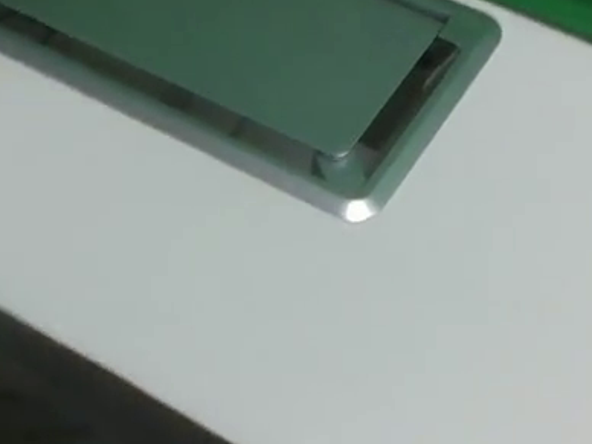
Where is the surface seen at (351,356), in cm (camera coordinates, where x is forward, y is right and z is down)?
(46.4, 1.9, 4.5)

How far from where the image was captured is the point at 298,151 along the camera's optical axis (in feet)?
1.686

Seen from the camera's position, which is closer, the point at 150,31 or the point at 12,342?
the point at 12,342

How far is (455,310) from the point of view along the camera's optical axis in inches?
18.73

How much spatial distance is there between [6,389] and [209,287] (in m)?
0.078

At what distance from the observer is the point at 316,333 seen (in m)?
0.469

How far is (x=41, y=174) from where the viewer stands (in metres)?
0.509

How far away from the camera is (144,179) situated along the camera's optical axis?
1.666 ft

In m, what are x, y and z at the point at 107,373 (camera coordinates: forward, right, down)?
(0.457, -0.063, 0.050)

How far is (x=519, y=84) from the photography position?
537 millimetres

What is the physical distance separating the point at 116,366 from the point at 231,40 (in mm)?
152

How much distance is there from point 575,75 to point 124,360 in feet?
0.685

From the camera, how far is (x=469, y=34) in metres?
0.551

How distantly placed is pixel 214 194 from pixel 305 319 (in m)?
0.063

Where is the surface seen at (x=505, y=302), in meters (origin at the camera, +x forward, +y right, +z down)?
(0.478, 0.072, 0.028)

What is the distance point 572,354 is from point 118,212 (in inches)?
6.58

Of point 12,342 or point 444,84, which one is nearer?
point 12,342

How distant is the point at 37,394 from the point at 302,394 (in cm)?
8.8

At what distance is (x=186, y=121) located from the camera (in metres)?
0.523

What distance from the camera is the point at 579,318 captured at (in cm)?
47.5
